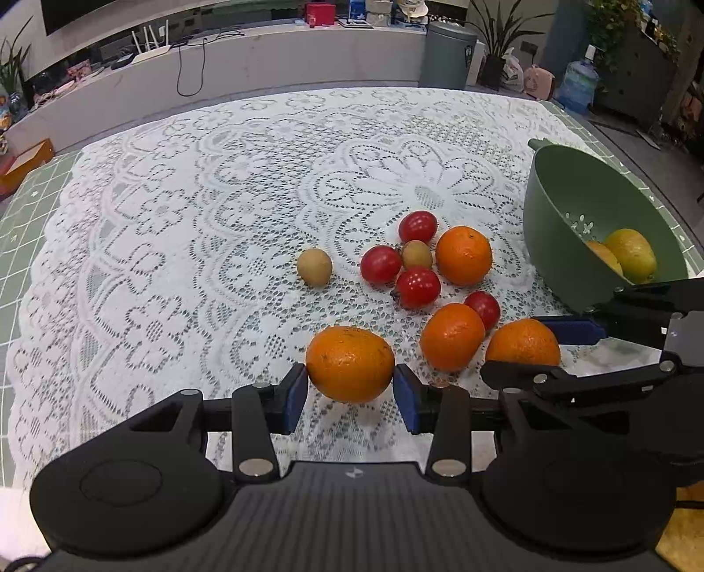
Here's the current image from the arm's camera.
Would it be false to say the tiny red fruit at (379, 265) is to the left of the green colander from the camera's view?
=> No.
If the photo is trimmed a little at a time from the top, which of the orange at (348, 362) or the red tomato at (419, 225) gets cut off first?
=> The red tomato.
If a robot mixed up left and right and fetched what it thought was the right one of the green colander and the orange at (348, 362) in this image, which would it bring, the green colander or the orange at (348, 362)?
=> The orange.
